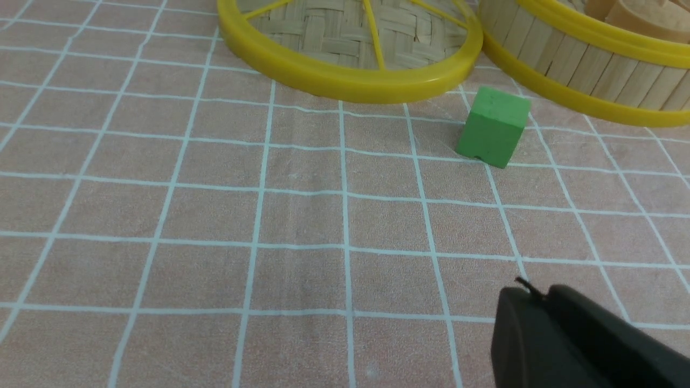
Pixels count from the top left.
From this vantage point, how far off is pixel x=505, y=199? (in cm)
31.1
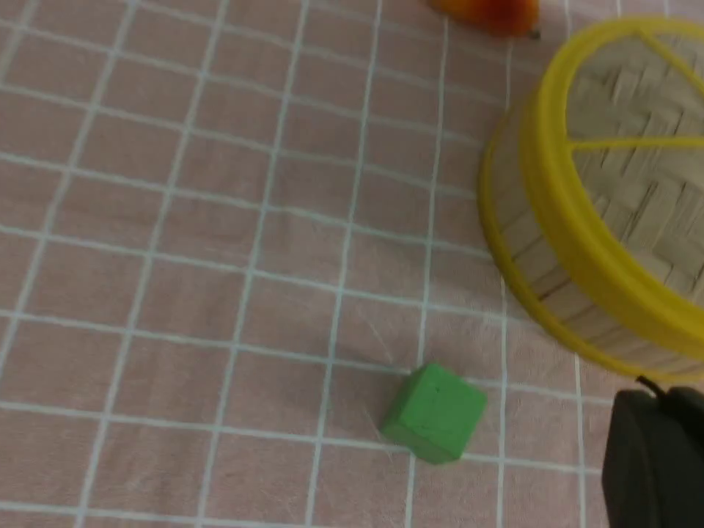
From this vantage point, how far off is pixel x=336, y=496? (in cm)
31.8
